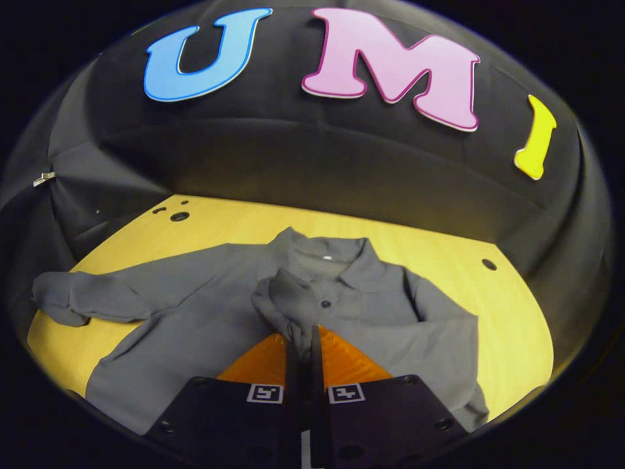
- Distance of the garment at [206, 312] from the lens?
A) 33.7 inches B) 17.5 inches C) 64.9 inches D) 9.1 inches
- D
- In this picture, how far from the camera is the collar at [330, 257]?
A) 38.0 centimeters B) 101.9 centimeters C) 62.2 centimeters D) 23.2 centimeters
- A
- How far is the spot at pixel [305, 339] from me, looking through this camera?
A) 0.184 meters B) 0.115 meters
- B
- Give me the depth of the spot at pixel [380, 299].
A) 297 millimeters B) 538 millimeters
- A
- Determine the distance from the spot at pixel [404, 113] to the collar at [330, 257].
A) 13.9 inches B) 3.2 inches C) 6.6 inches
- A
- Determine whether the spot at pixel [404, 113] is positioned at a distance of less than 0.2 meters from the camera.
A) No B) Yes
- A
